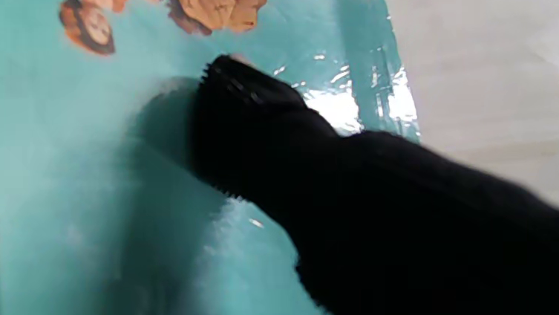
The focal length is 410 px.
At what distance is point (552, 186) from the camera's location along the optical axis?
499 mm

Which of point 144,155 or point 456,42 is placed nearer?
point 144,155

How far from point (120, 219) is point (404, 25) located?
60.7cm

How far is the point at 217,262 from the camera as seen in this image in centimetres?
10.2

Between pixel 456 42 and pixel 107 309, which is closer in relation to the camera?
pixel 107 309

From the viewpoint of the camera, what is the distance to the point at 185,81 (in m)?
0.107

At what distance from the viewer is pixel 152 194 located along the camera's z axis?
0.092m

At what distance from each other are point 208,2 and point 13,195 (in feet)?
0.264

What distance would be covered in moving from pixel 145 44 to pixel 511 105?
53.6cm

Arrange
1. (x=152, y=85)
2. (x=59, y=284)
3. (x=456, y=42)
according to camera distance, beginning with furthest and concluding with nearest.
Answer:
(x=456, y=42), (x=152, y=85), (x=59, y=284)

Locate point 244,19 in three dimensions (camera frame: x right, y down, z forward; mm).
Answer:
(-12, -45, 131)

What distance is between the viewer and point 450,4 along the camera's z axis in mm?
625

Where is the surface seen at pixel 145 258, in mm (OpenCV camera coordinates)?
(-30, 23, 87)

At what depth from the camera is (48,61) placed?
0.265ft

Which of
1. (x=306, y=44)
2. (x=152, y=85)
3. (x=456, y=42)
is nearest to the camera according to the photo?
(x=152, y=85)

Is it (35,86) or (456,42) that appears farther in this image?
(456,42)

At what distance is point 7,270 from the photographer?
0.065 meters

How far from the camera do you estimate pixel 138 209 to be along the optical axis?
3.47 inches

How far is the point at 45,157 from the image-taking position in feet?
0.247

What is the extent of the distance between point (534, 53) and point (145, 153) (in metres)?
0.600

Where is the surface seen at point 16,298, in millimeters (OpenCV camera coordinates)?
(-47, 25, 65)

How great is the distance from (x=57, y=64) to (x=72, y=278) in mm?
46

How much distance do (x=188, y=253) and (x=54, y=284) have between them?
0.107ft
